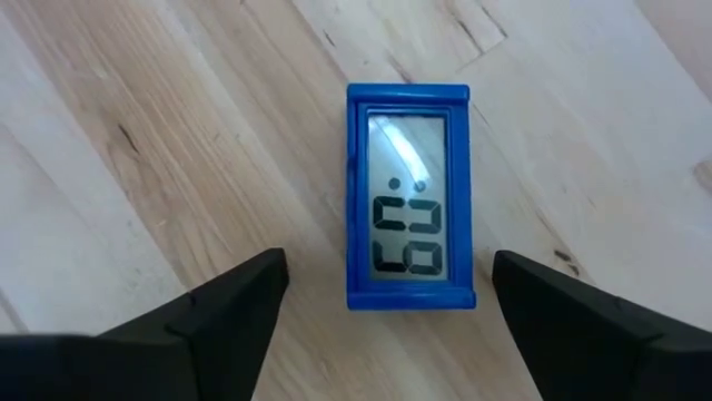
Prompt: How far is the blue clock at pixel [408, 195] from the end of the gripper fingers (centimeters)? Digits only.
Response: 2.8

